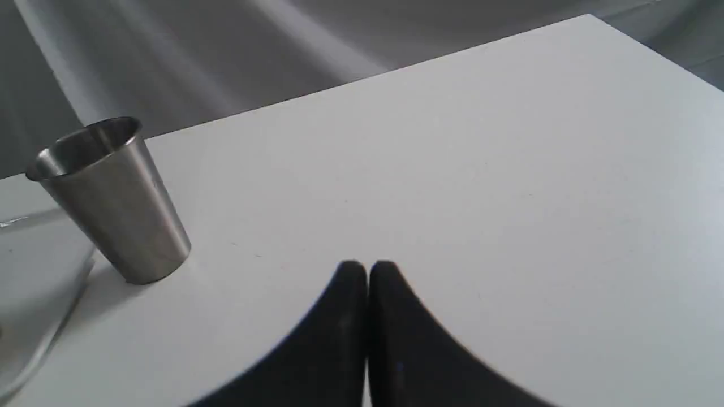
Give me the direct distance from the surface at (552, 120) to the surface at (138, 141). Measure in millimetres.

383 millimetres

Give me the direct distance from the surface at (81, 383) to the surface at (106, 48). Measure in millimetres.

1153 millimetres

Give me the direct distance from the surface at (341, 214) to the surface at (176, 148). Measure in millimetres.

324 millimetres

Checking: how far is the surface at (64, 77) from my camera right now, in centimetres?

131.3 centimetres

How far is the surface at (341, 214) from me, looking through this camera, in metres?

0.472 metres

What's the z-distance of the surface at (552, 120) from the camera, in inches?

20.3 inches

